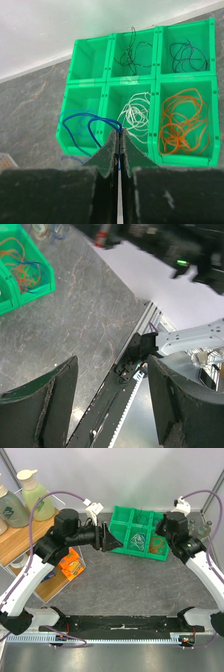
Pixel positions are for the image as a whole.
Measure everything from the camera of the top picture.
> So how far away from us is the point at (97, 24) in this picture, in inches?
Approximately 21.6 inches
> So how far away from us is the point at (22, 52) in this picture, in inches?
Approximately 25.2 inches
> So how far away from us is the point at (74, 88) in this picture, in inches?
Approximately 19.1 inches
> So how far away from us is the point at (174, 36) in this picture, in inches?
Approximately 18.9 inches
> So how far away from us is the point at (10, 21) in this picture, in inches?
Approximately 20.6 inches
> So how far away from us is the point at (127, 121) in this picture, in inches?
Approximately 17.9 inches
